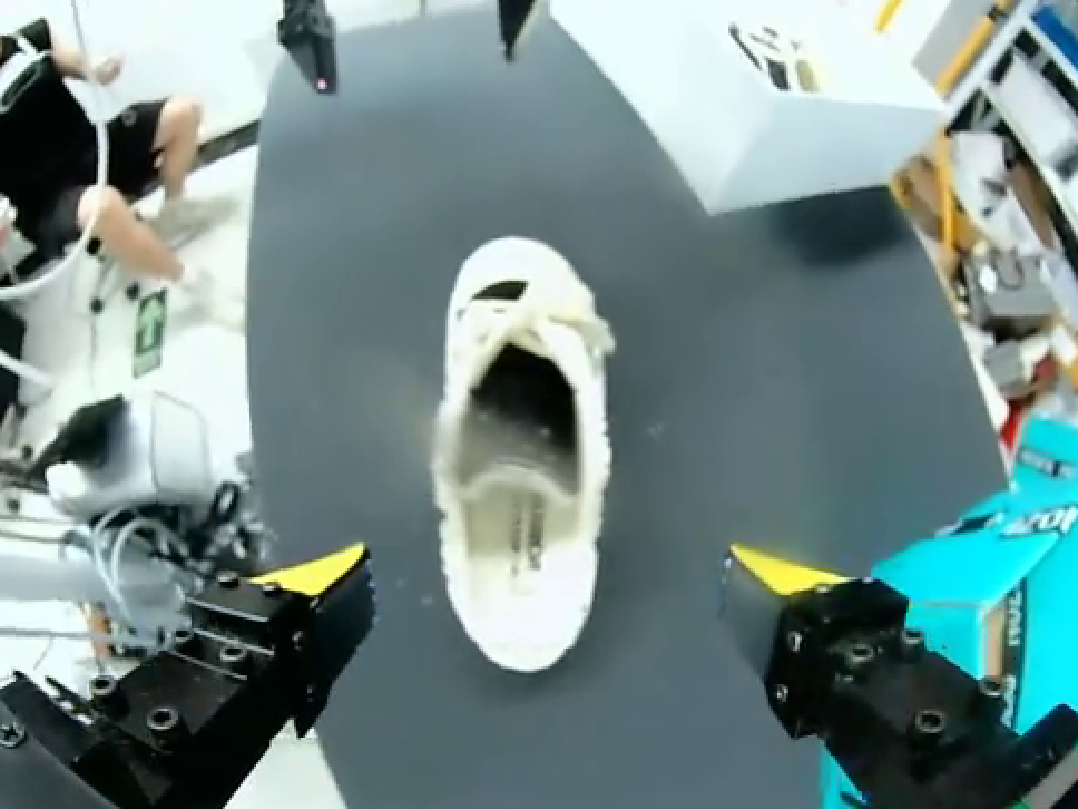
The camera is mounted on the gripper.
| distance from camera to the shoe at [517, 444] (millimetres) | 233 |
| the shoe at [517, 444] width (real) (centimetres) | 8.3 |
